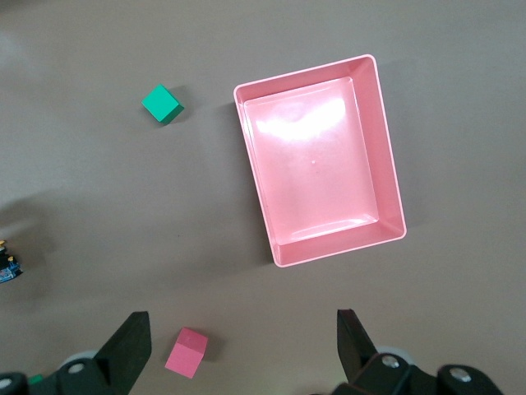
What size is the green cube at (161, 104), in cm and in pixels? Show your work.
Actual size ≈ 5.9 cm
Edge pixels: (150, 93), (174, 117)
Apparent size = √((174 - 150)² + (117 - 93)²) = 34 px
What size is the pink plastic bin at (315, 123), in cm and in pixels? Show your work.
Actual size ≈ 32.4 cm
Edge pixels: (302, 70), (345, 251)
Apparent size = √((345 - 302)² + (251 - 70)²) = 186 px
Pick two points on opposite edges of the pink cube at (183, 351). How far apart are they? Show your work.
Actual size ≈ 5.9 cm
Edge pixels: (174, 347), (201, 358)
Apparent size = √((201 - 174)² + (358 - 347)²) = 29 px
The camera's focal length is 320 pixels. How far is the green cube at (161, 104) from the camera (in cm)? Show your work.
Distance = focal length × actual size / apparent size = 320 × 5.9 / 34 = 55.5 cm
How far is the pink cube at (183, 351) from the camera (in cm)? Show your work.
Distance = focal length × actual size / apparent size = 320 × 5.9 / 29 = 65.1 cm
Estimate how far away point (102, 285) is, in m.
0.665
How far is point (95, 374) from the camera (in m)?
0.100
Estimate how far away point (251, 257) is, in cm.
66.4
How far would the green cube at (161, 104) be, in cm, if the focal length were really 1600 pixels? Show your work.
Distance = focal length × actual size / apparent size = 1600 × 5.9 / 34 = 277.6 cm
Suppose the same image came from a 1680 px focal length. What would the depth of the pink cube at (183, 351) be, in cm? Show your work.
Distance = focal length × actual size / apparent size = 1680 × 5.9 / 29 = 341.8 cm
